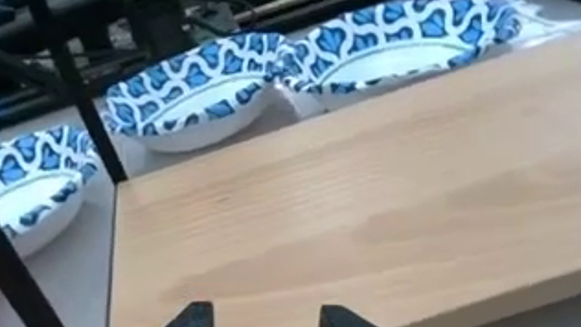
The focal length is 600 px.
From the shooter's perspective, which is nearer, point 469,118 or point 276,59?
point 469,118

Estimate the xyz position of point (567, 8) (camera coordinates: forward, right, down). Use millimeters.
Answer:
(541, 229, -128)

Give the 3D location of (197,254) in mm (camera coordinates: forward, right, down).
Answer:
(281, -45, 44)

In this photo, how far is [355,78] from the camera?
486 mm

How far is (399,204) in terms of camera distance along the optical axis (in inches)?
10.99

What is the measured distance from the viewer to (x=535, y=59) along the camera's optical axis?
376mm

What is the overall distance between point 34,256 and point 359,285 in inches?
9.86

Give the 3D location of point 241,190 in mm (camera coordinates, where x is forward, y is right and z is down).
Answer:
(326, -27, 15)

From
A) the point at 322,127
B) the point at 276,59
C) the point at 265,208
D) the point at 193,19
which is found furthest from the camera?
the point at 193,19

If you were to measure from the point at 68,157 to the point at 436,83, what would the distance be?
26.9cm

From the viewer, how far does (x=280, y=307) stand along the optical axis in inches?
9.17

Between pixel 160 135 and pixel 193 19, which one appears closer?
pixel 160 135

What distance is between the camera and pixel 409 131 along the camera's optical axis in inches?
13.32

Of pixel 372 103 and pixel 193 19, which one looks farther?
pixel 193 19

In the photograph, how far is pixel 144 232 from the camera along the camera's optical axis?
0.31 m

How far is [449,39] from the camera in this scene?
1.561ft

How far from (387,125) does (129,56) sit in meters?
0.44

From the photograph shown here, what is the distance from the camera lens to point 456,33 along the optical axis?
47.3 centimetres

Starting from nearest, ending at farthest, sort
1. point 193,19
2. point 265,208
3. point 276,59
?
point 265,208 → point 276,59 → point 193,19

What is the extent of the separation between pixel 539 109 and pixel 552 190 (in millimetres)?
76

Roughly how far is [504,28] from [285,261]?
26.2 cm

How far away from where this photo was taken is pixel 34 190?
440 mm

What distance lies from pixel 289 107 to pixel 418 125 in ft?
0.61
